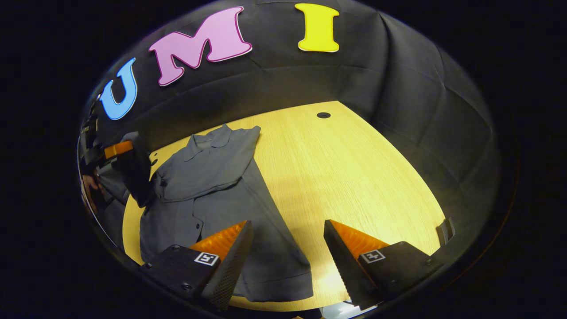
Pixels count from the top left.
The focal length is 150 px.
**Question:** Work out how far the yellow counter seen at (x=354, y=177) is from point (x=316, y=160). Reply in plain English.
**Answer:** The actual distance between the yellow counter seen at (x=354, y=177) and point (x=316, y=160) is close to 4.2 inches.

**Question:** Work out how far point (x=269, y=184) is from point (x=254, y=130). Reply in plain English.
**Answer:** The actual distance between point (x=269, y=184) and point (x=254, y=130) is close to 8.2 inches.

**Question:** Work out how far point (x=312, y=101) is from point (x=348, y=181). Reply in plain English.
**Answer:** The actual distance between point (x=312, y=101) and point (x=348, y=181) is close to 18.7 inches.

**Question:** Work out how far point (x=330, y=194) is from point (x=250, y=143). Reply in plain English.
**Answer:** The actual distance between point (x=330, y=194) and point (x=250, y=143) is close to 10.7 inches.

